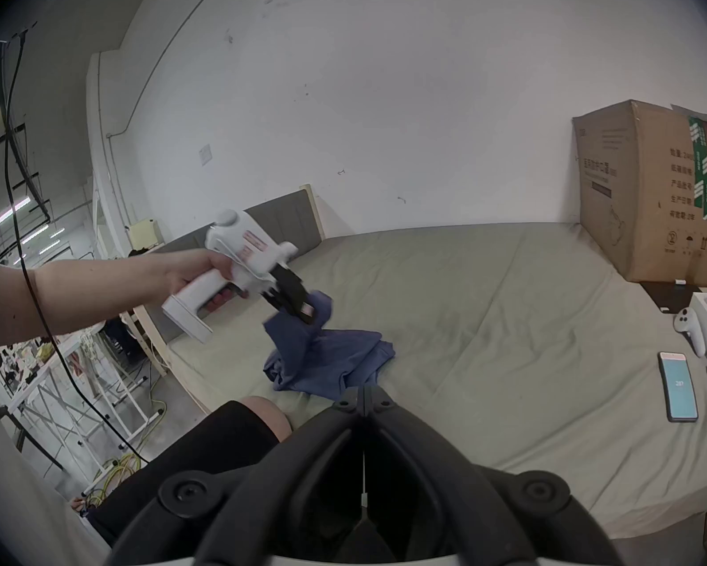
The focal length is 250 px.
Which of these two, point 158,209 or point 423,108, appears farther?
point 158,209

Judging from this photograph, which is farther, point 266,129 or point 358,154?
point 266,129

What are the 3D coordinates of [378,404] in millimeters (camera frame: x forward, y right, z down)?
(90, 9, 47)

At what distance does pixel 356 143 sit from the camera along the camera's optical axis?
49.86 inches

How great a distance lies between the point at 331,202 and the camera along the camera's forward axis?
1535 millimetres

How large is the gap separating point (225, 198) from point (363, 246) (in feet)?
5.129

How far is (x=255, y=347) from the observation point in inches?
26.19

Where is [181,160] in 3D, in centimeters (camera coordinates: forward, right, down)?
(213.4, -189.5, -133.3)

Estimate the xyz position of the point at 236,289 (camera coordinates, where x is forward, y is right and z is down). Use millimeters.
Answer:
(362, -180, 10)

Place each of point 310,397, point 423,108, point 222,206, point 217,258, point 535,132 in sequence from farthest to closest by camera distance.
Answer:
point 222,206 → point 423,108 → point 535,132 → point 310,397 → point 217,258

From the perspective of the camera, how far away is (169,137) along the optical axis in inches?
81.52

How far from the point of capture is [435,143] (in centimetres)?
107.2

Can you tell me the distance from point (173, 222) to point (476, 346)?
372.8 cm

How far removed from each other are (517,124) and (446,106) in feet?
1.128

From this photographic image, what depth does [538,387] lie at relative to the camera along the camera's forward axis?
0.314 metres

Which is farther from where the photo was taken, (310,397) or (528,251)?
(528,251)

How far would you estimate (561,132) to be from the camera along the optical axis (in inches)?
28.71

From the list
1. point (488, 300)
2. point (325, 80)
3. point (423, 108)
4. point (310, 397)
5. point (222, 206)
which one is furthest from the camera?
point (222, 206)

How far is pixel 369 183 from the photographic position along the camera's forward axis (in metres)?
1.352

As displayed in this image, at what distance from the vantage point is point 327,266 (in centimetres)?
111.4

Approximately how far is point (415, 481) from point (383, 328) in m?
0.545

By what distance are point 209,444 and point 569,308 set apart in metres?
0.738

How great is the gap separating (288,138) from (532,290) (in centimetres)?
159.1
